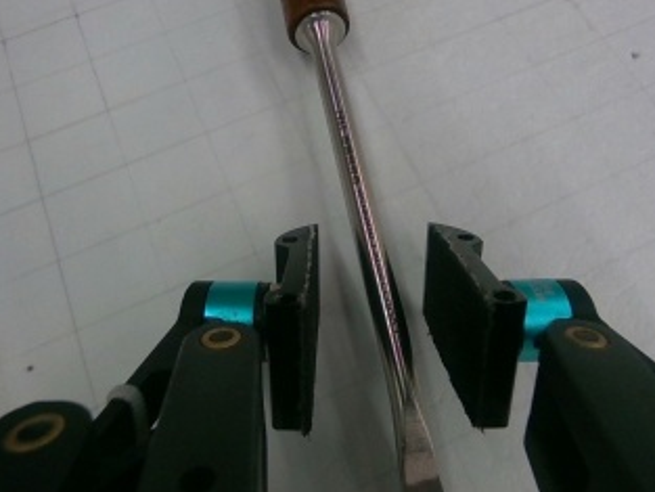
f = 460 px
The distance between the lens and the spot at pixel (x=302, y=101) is 13.0 cm.
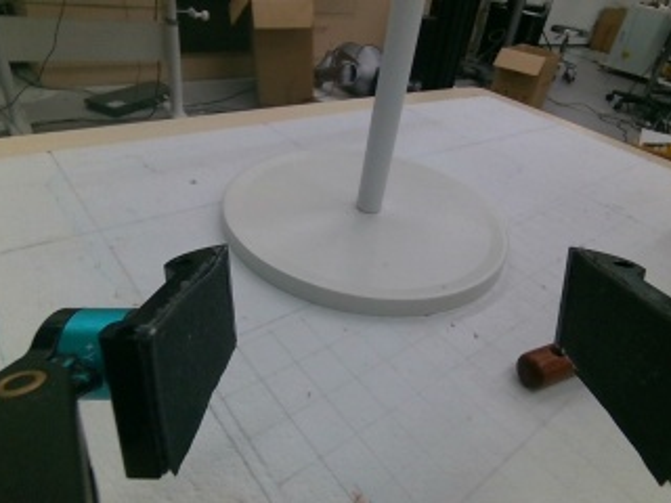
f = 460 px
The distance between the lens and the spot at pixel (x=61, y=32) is 171.0 cm.
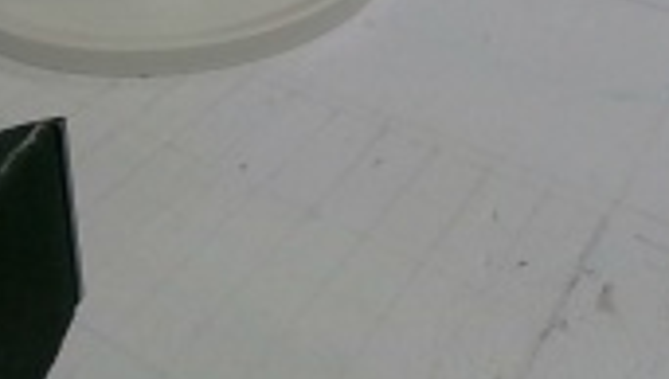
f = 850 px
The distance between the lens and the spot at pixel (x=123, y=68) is 31.4 cm.
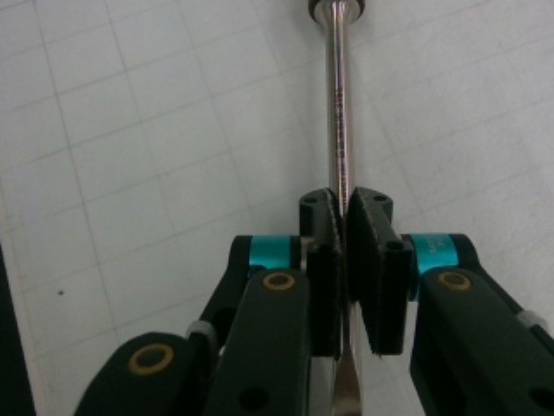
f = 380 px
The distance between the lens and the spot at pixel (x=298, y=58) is 12.4 cm.
